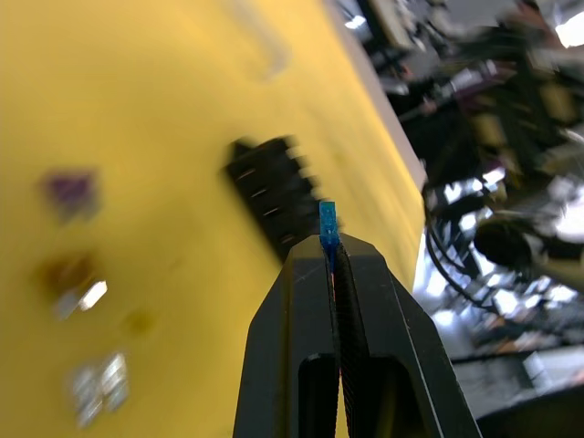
> Which is further off, the spot at pixel column 325, row 263 or the blue fuse at column 328, row 216?
The blue fuse at column 328, row 216.
> Tell me how far into the scene the spot at pixel column 385, row 182 sits, measured from the camera. Give it in cm.
45.2 cm.
> Let me know the depth of the spot at pixel column 273, row 162. Give it in cm.
21.9 cm.
> The spot at pixel column 356, row 210 and the spot at pixel column 263, row 221: which is further from the camera?
The spot at pixel column 356, row 210.
> Please estimate how far the spot at pixel column 325, row 263 lies from the blue fuse at column 328, row 216. Give it in cm.
2.8 cm.
> What is the depth value of the spot at pixel column 314, row 285 (cm)?
7.0 cm.
> How far back from the lens is the spot at pixel column 375, row 321 (cm)?
6.3 cm.
